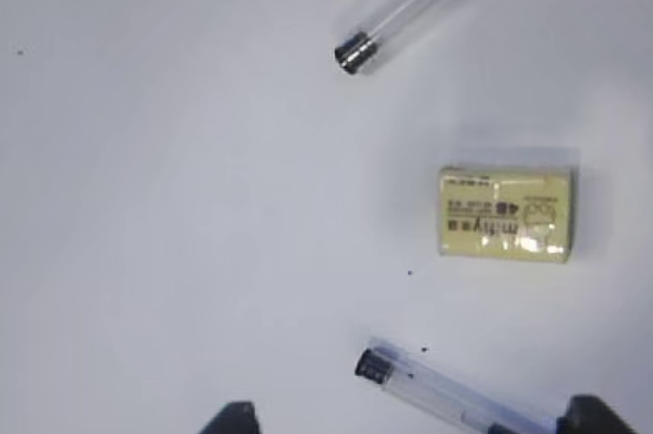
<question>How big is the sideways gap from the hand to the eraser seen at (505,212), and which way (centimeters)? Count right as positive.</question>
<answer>2.6</answer>
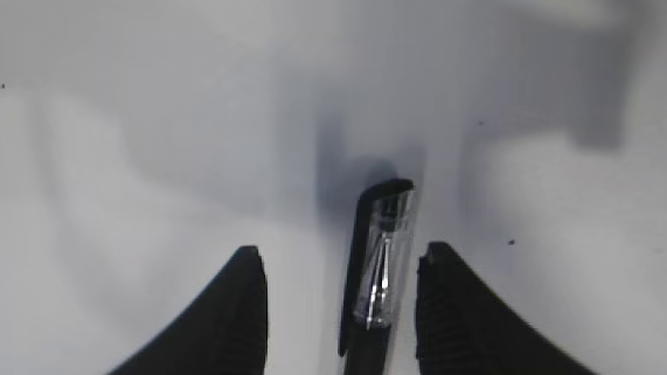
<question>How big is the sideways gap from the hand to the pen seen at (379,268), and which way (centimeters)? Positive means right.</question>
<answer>1.0</answer>
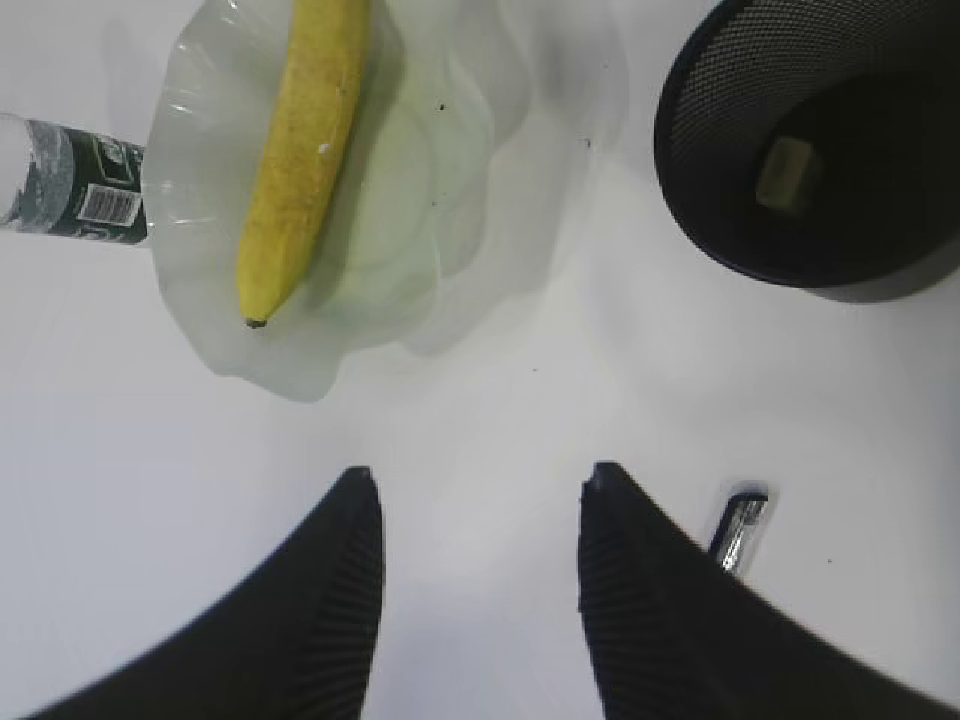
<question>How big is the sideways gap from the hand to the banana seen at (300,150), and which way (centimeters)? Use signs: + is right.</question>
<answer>-8.2</answer>
